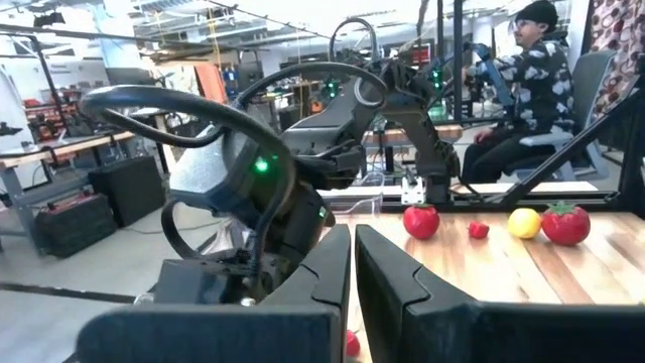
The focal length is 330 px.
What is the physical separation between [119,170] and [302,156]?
343.7cm

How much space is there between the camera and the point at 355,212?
776 millimetres

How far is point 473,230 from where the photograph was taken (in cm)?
60.3

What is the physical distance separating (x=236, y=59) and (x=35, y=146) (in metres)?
2.865

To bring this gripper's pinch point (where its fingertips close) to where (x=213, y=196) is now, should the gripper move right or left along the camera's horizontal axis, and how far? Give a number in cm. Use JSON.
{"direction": "left", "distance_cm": 7.7}

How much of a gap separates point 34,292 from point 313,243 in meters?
2.891

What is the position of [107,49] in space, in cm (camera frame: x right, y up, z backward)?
(-291.9, 180.3, -433.7)

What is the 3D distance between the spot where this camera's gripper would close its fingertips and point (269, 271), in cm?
13.2

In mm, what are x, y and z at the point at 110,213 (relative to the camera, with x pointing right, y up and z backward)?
(-1987, -269, -3002)

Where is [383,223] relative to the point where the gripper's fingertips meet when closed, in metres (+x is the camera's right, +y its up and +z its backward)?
(0.117, -0.065, -0.596)

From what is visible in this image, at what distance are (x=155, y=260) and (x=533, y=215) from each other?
2577 millimetres

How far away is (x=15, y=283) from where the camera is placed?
2.382 metres

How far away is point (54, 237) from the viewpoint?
8.508 feet

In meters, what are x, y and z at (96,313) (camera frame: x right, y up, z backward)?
(-1.373, -0.774, -1.941)

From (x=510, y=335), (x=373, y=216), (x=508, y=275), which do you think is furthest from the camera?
(x=373, y=216)

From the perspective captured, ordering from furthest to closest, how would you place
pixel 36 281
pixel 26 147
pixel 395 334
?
pixel 26 147, pixel 36 281, pixel 395 334

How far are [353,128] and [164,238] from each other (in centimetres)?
291.5

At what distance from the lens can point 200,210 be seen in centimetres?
332.7

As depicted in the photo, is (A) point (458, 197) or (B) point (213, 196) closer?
(B) point (213, 196)

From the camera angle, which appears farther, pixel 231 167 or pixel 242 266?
pixel 242 266

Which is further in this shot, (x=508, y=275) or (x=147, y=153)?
(x=147, y=153)

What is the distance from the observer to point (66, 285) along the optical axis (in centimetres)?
227.6

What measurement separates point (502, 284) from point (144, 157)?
3.630 meters

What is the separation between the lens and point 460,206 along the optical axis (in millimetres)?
710

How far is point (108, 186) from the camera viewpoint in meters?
3.037

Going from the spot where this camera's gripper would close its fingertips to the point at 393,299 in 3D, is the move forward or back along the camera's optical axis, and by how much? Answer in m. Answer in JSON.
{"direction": "back", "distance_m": 0.045}

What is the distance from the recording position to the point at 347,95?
0.365 m
